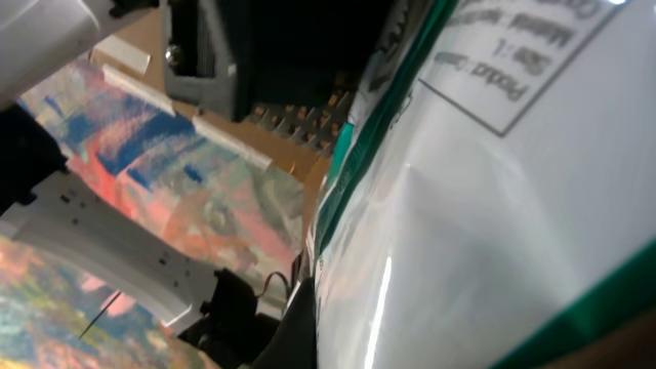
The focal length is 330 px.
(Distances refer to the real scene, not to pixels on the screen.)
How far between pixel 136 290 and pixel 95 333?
124.7 cm

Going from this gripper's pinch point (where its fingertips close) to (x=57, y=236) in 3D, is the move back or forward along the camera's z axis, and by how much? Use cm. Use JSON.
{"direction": "forward", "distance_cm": 19.7}

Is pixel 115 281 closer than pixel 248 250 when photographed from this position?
Yes

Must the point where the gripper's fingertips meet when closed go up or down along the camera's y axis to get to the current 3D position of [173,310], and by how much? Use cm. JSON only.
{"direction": "down", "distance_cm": 9.8}

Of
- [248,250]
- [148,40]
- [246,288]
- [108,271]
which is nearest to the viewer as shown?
[108,271]

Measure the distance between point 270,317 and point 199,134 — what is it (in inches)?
24.34

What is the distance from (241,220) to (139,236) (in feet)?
2.267

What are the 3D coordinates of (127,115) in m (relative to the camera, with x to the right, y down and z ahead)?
(-0.518, -0.178, 0.867)

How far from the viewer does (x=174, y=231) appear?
1036mm

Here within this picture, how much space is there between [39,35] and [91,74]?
75.1 centimetres

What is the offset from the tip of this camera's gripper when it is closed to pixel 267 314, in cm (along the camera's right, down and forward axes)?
(-7.8, 14.2, 35.2)

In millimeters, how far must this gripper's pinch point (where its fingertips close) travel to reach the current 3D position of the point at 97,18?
229

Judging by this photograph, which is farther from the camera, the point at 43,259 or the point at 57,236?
the point at 43,259

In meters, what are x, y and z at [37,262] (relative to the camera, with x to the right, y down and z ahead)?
(-0.956, 0.266, 1.094)

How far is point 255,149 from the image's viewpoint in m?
0.914

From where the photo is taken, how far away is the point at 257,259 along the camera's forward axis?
110.1 centimetres

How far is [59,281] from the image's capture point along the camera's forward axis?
113.4 centimetres

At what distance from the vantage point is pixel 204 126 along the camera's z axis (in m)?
0.882

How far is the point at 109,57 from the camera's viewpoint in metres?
0.785

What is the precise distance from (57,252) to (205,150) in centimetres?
64.4

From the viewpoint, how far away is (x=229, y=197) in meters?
0.989

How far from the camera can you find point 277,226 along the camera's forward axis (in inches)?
40.86

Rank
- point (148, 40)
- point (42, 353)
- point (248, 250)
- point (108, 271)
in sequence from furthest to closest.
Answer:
point (42, 353) → point (248, 250) → point (148, 40) → point (108, 271)

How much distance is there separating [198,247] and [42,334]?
781 mm

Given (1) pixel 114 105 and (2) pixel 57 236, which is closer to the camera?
(2) pixel 57 236

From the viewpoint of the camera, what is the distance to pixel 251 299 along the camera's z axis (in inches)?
16.46

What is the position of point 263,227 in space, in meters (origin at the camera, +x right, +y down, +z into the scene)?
(-0.190, 0.137, 1.038)
